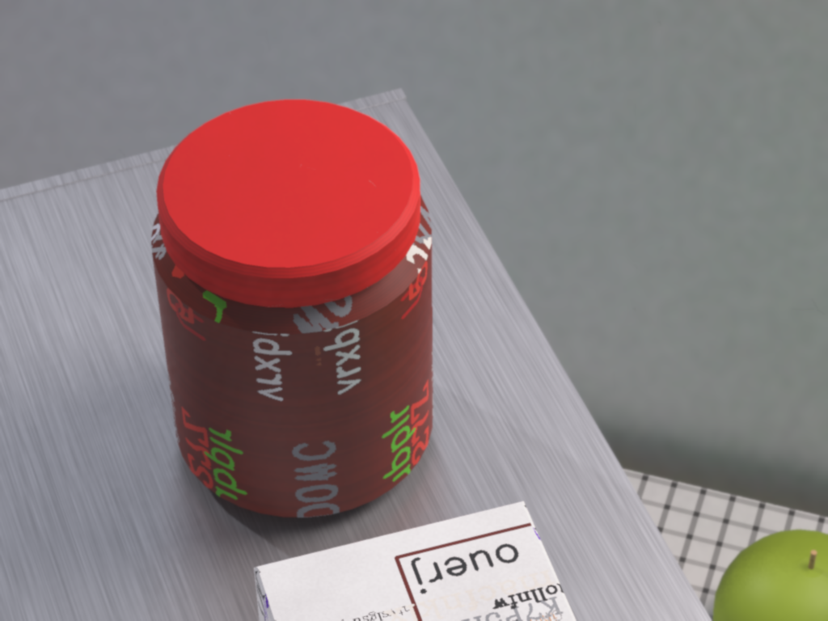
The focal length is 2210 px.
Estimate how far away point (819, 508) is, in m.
1.072
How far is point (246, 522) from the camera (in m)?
0.654
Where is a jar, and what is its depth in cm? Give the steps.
Location: (296, 306)
Edges: (289, 99), (295, 516)
Apparent span = sqrt((295 - 289)^2 + (516 - 99)^2) = 417 px
Actual span ≈ 12.1 cm
Distance = focal length * actual span / apparent span = 2210 * 12.1 / 417 = 64.1 cm
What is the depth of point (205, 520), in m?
0.655
